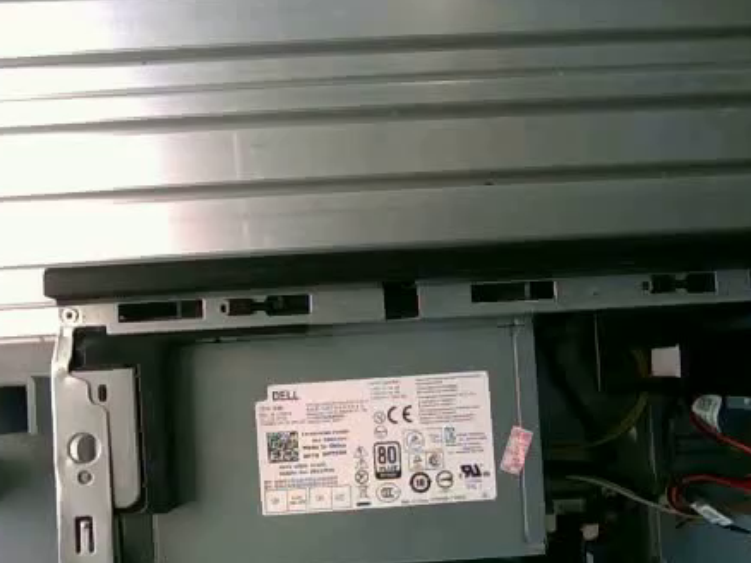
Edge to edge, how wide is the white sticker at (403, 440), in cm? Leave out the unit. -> 4.2
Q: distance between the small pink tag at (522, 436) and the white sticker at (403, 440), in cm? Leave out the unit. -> 3.9
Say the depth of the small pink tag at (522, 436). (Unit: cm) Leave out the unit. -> 22.4
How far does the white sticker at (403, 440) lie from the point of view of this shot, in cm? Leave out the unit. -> 22.3
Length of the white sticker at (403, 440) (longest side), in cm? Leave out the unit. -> 7.6
